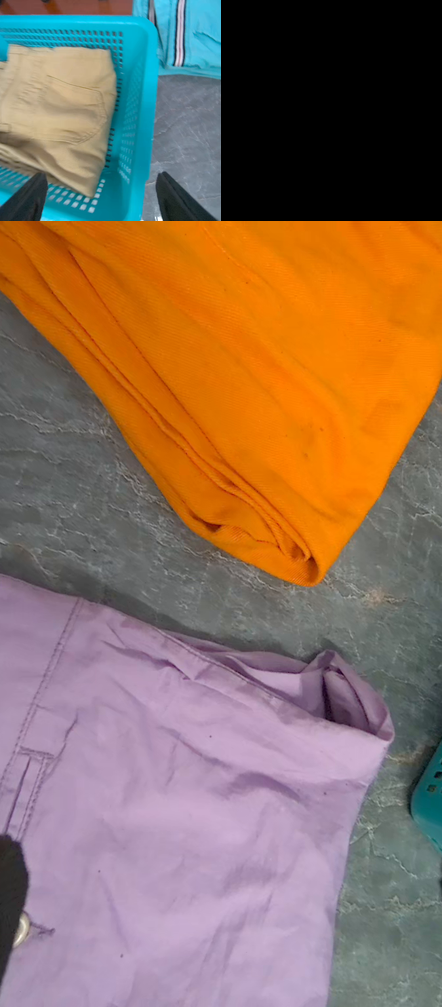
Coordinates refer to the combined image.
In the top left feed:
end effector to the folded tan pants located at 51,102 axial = 159 mm.
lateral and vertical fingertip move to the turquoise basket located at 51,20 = Left: 76 mm, then up: 101 mm.
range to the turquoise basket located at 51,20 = 218 mm.
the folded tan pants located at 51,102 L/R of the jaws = Left.
